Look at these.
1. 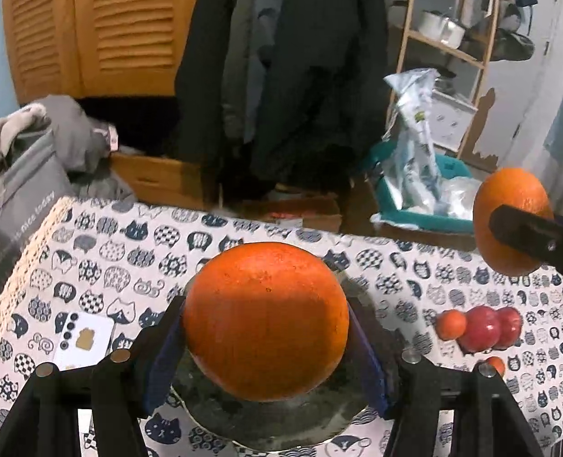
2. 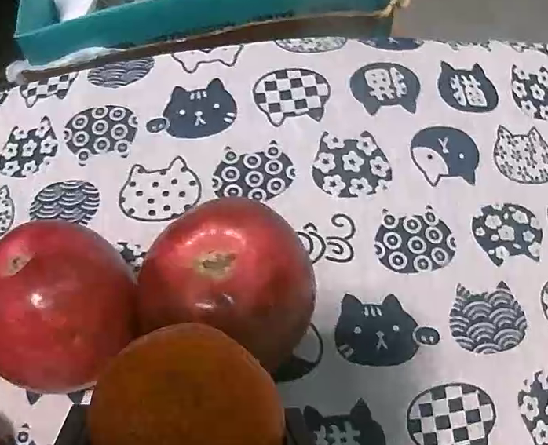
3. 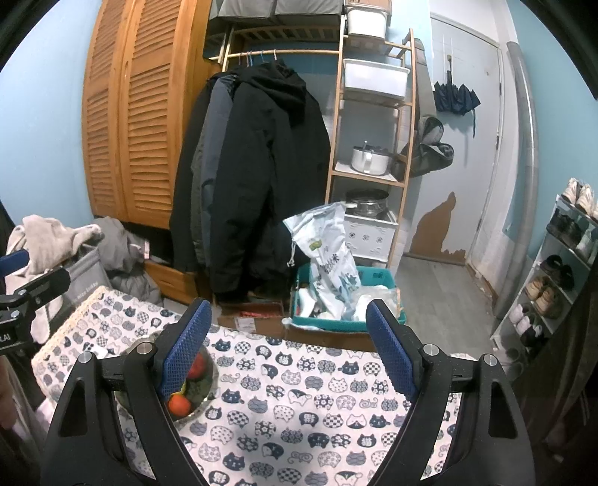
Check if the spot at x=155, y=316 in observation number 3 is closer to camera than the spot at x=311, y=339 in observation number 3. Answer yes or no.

Yes.

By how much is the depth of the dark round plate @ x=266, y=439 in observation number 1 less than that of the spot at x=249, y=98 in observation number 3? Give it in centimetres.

34.6 centimeters.

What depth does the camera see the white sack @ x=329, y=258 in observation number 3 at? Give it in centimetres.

70.6 centimeters.

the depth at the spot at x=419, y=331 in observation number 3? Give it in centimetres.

103.0 centimeters.

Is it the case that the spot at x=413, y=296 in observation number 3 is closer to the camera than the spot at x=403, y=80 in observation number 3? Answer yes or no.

No.

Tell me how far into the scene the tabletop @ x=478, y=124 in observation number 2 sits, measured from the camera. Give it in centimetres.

25.5 centimeters.

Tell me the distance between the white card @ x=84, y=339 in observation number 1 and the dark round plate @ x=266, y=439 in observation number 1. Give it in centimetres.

25.2 centimeters.

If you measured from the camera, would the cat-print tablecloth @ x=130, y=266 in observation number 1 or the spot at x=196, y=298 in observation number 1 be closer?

The spot at x=196, y=298 in observation number 1.

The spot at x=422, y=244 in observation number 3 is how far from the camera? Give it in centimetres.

162.2 centimeters.

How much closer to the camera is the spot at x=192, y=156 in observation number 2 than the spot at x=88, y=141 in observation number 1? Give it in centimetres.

33.0 centimeters.

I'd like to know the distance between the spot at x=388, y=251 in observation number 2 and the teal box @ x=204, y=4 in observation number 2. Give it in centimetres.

27.4 centimeters.

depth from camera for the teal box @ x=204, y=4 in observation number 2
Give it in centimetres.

38.1 centimeters.

